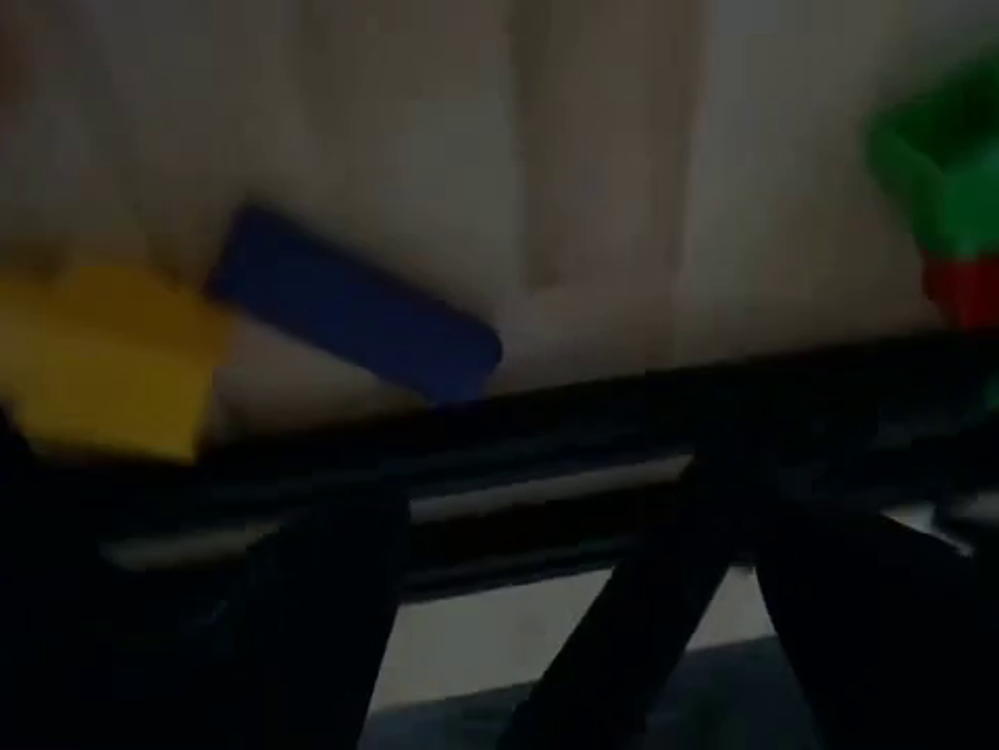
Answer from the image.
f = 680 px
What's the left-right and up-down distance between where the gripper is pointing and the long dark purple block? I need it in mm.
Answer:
left 59, up 15
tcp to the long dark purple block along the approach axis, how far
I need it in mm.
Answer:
69
